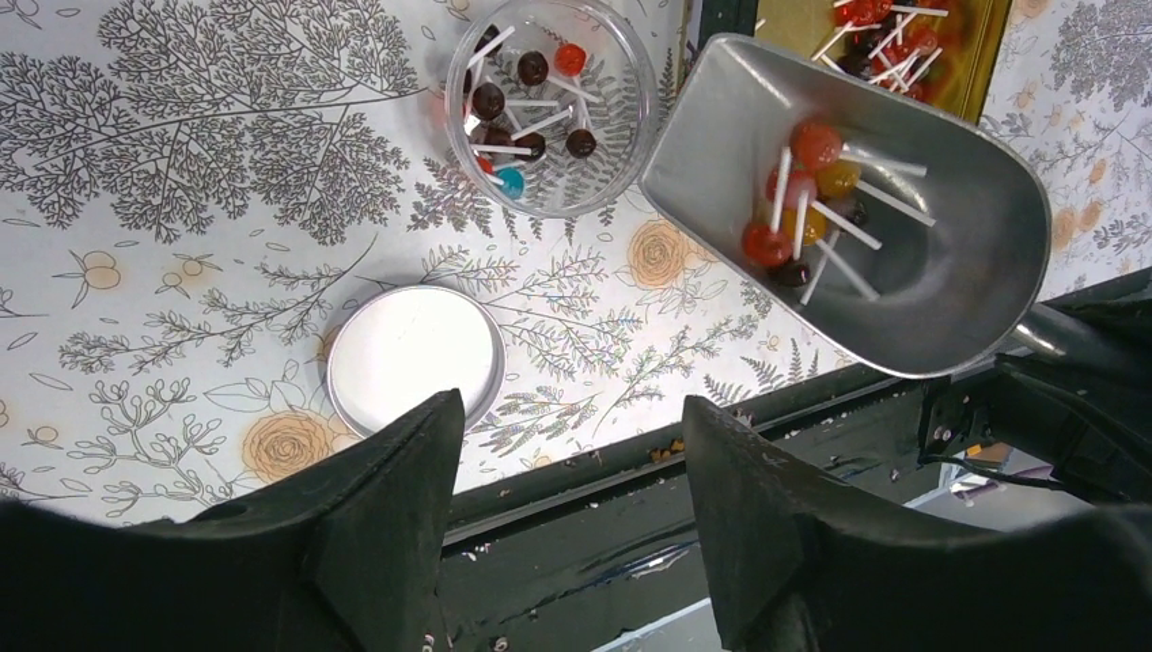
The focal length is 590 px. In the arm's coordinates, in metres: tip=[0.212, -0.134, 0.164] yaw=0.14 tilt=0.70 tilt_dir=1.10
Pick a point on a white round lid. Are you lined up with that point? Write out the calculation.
White round lid: pixel (417, 347)
Where the gripper would land if lowered vertically: (435, 279)
Error right in the picture ≈ -0.012 m
Error up in the picture ≈ -0.033 m
Picture right, in the arm's axes = (cos(yaw), sin(yaw)) = (cos(0.14), sin(0.14)) = (0.990, 0.140)
Picture up, in the arm's axes = (-sin(yaw), cos(yaw)) = (-0.140, 0.990)
Move = error right × picture right + error up × picture up = -0.012 × (0.990, 0.140) + (-0.033) × (-0.140, 0.990) = (-0.007, -0.034) m
Goal = tip + move = (0.212, -0.134) + (-0.007, -0.034) = (0.205, -0.168) m
Distance to move = √((-0.007)² + (-0.034)²) = 0.035 m
Lined up (within 0.02 m)? 0.035 ≥ 0.02, so no
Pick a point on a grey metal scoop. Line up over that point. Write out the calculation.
Grey metal scoop: pixel (954, 272)
Where the gripper would land if lowered vertically: (435, 279)
Error right in the picture ≈ 0.160 m
Error up in the picture ≈ 0.018 m
Picture right, in the arm's axes = (cos(yaw), sin(yaw)) = (cos(0.14), sin(0.14)) = (0.990, 0.140)
Picture up, in the arm's axes = (-sin(yaw), cos(yaw)) = (-0.140, 0.990)
Move = error right × picture right + error up × picture up = 0.160 × (0.990, 0.140) + 0.018 × (-0.140, 0.990) = (0.156, 0.040) m
Goal = tip + move = (0.212, -0.134) + (0.156, 0.040) = (0.368, -0.094) m
Distance to move = √(0.156² + 0.040²) = 0.161 m
Lined up to begin with (within 0.02 m)? 0.161 ≥ 0.02, so no
